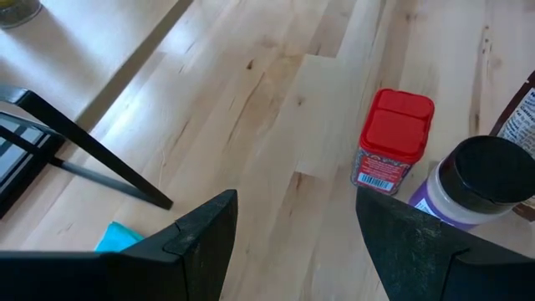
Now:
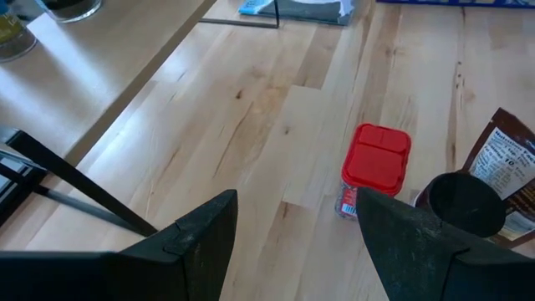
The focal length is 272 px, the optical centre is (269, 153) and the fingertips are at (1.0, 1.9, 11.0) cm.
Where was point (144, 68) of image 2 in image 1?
[151, 32]
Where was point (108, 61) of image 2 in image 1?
[114, 24]
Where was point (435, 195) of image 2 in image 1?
[462, 158]
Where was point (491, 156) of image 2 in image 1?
[522, 121]
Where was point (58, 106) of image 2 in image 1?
[65, 73]
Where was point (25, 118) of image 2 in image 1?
[32, 83]
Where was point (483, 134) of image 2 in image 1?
[516, 96]
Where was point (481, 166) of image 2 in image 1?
[511, 132]
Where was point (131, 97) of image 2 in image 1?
[139, 65]
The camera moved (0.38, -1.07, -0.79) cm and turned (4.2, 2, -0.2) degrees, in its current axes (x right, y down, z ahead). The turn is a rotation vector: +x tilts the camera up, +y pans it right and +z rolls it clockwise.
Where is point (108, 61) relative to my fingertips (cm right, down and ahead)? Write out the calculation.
In image 1: (114, 24)
Lens distortion: small
Corrected for the turn = (114, 24) rotated by (-4.2, -2, 0.2) degrees = (107, 45)
Shift in y = 45 - 61 = -16 px
Pixels from centre = 45 - 153 = -108 px
Depth = (focal length * move down - pixels from centre * move ahead) / shift = (272 * (-1.07) - (-108) * (-0.79)) / (-16) = (-291.04 - 85.32) / (-16) = -376.36 / (-16) = 23.5 cm
Right of the camera ~ -14.1 cm
Down from the camera ~ -8.0 cm
Offset = (right, down, depth) - fingertips = (-14.1, -8.0, 23.5) - (1.0, 1.9, 11.0) = (-15.1, -9.9, 12.5) cm
Between the fingers? no
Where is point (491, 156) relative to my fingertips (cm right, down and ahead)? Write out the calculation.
In image 1: (522, 121)
Lens distortion: small
Corrected for the turn = (522, 121) rotated by (-4.2, -2, 0.2) degrees = (504, 143)
Shift in x = 504 - 491 = 13 px
Pixels from centre = 504 - 269 = 235 px
Depth = (focal length * move right - pixels from centre * move ahead) / shift = (272 * 0.38 - 235 * (-0.79)) / 13 = (103.36 - (-185.65)) / 13 = 289.01 / 13 = 22.2 cm
Right of the camera ~ 18.4 cm
Down from the camera ~ 0.3 cm
Offset = (right, down, depth) - fingertips = (18.4, 0.3, 22.2) - (1.0, 1.9, 11.0) = (17.4, -1.6, 11.2) cm
Between the fingers? no
